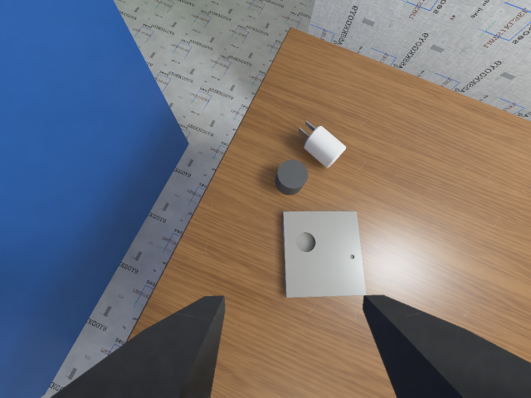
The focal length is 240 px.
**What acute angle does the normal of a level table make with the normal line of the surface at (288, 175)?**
0°

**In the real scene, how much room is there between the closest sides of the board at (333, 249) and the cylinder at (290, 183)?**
2 centimetres

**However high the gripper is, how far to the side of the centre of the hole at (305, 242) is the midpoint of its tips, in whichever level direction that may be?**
6 centimetres

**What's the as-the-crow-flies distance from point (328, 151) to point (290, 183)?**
6 centimetres

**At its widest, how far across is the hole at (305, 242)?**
2 centimetres

